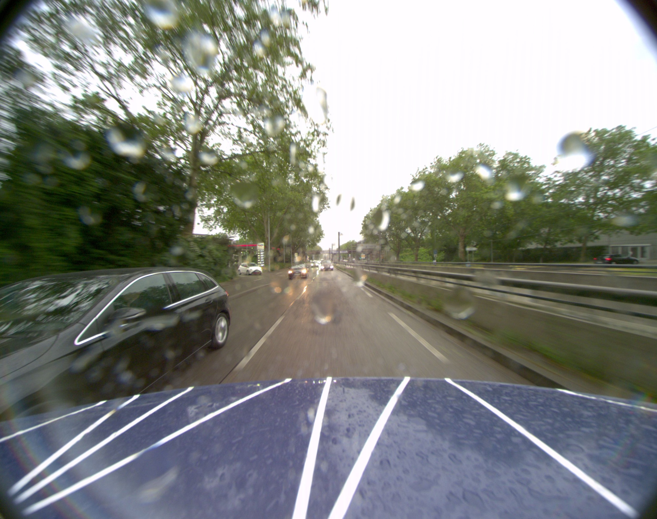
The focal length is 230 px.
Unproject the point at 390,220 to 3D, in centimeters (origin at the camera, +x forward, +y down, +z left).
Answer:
(5747, -1033, -1518)

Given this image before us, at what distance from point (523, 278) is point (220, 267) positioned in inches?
793

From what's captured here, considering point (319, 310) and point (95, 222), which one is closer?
point (319, 310)

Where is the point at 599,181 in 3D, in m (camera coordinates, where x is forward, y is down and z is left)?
(30.70, -10.65, -35.82)

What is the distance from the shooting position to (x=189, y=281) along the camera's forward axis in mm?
3857

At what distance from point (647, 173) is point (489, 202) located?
1357 centimetres

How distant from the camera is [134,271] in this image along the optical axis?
34.9 feet

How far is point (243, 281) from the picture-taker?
19.0m

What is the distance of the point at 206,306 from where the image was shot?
3904 millimetres

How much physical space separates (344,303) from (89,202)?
9.98 m

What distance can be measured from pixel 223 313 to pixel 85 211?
8803mm

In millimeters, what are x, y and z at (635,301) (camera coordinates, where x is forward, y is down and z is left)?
(7949, 1357, -10523)

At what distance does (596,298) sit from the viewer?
911 cm

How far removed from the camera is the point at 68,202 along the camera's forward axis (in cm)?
788

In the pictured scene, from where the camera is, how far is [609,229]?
29271mm

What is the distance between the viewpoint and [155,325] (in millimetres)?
2802

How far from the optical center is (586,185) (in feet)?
104

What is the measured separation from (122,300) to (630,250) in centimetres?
6160

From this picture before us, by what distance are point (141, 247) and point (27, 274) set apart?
3.62 meters

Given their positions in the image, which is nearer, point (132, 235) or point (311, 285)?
point (132, 235)

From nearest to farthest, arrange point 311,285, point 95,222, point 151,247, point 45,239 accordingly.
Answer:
point 45,239 → point 95,222 → point 151,247 → point 311,285

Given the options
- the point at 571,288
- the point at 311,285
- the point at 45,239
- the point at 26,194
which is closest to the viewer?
the point at 26,194

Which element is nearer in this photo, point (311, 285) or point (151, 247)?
point (151, 247)
